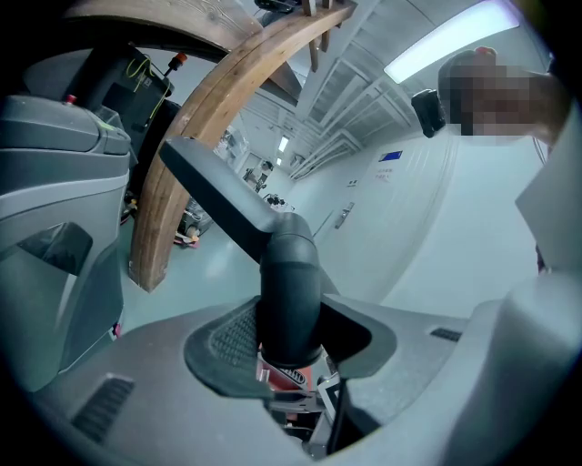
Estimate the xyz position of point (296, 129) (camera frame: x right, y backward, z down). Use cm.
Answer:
(11.8, -293.7, -253.1)

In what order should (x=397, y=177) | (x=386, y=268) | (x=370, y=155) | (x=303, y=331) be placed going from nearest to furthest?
1. (x=303, y=331)
2. (x=386, y=268)
3. (x=397, y=177)
4. (x=370, y=155)

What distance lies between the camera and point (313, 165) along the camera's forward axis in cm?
381.0

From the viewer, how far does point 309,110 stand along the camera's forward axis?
71.81 inches

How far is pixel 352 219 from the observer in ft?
4.181

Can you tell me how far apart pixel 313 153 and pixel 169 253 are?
11.309ft

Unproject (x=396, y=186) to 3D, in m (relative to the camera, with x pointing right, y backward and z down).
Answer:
(0.870, -0.937, -0.377)

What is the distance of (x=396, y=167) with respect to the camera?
39.59 inches

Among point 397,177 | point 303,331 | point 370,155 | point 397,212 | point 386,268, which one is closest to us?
point 303,331

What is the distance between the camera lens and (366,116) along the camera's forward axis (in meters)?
1.373

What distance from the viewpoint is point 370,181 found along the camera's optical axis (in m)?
1.271

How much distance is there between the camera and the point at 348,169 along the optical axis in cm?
199.2

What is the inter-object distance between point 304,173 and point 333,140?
2284mm

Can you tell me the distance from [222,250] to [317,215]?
152.0 centimetres

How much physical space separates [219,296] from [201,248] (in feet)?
1.825

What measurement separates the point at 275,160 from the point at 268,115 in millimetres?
2083

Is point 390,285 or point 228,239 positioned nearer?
point 390,285

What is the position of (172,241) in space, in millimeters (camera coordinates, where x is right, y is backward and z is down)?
(-589, -555, 49)

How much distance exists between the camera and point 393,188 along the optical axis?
3.160 ft

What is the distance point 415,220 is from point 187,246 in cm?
169.7

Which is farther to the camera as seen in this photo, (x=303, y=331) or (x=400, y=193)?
(x=400, y=193)

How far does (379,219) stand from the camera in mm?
973

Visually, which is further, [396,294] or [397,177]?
[397,177]
